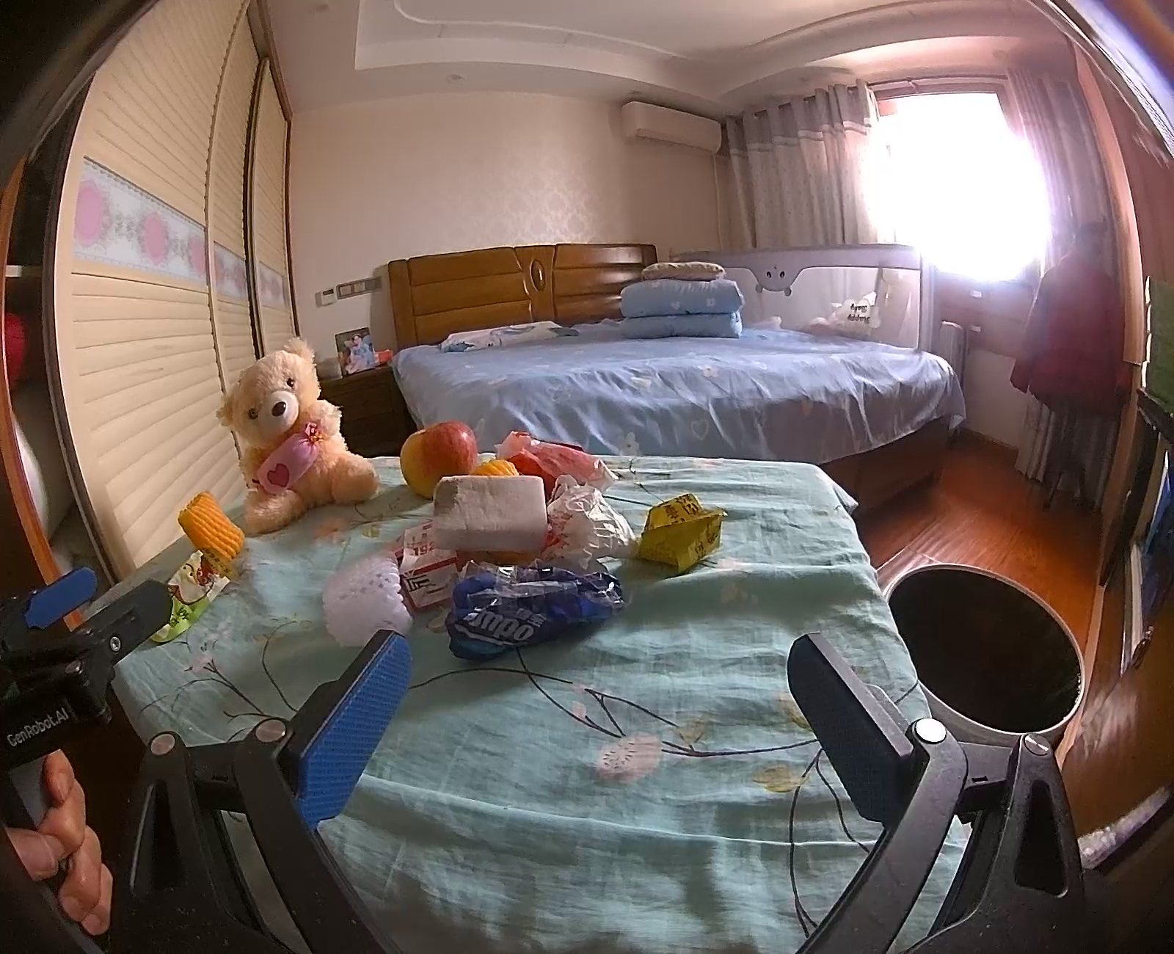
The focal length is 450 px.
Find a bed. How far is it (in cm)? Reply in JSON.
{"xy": [676, 382], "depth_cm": 78.0}
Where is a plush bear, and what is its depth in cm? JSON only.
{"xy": [294, 434], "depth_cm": 43.8}
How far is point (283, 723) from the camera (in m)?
0.063
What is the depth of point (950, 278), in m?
1.687
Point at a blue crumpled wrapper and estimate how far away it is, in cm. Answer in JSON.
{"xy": [533, 613], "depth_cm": 24.9}
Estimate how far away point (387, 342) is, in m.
2.227
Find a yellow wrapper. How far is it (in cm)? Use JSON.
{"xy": [679, 533], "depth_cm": 31.8}
